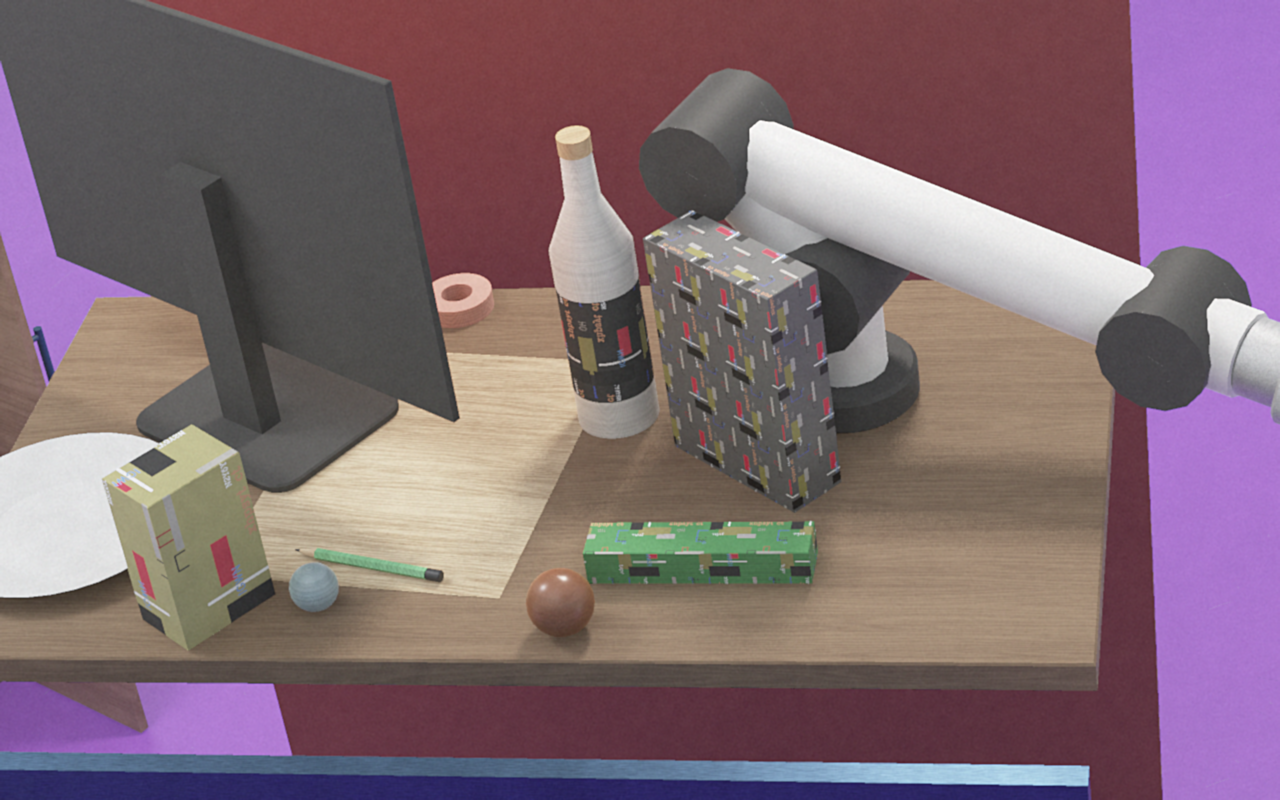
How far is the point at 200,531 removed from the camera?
98.94 inches

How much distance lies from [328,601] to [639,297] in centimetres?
39.5

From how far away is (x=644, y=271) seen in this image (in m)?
3.168

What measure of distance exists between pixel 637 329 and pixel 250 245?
358mm

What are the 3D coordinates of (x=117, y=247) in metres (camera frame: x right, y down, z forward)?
(-0.501, -0.146, 2.844)

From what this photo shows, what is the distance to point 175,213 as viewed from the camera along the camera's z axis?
2686mm

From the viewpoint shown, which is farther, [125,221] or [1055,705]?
[1055,705]

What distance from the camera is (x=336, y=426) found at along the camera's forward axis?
2784mm

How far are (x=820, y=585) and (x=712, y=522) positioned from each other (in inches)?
4.34

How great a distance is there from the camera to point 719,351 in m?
2.568

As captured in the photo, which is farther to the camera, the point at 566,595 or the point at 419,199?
the point at 419,199

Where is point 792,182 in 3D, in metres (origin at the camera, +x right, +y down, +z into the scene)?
(0.133, -0.190, 2.589)

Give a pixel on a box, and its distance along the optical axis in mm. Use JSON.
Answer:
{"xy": [744, 359], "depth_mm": 2543}

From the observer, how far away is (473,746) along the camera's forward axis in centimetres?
362.0

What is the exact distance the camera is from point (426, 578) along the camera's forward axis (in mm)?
2583

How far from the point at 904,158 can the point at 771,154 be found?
465mm

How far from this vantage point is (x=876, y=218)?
101.11 inches

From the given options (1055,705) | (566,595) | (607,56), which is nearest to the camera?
(566,595)
